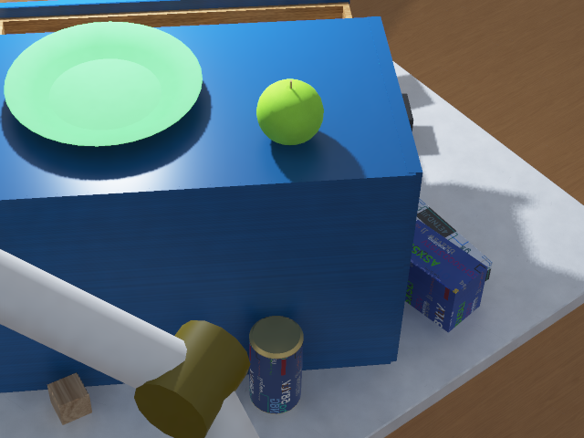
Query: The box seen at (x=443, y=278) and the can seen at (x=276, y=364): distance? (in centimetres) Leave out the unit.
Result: 27
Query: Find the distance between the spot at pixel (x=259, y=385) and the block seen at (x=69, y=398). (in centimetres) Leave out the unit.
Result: 23
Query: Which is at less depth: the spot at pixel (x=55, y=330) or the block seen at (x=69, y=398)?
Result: spot at pixel (x=55, y=330)
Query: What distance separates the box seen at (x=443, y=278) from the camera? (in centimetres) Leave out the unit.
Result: 154
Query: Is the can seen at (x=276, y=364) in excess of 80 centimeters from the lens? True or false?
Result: True.
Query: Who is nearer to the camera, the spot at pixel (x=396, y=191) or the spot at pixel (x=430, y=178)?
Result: spot at pixel (x=396, y=191)
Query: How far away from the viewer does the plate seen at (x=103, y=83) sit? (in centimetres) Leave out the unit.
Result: 140
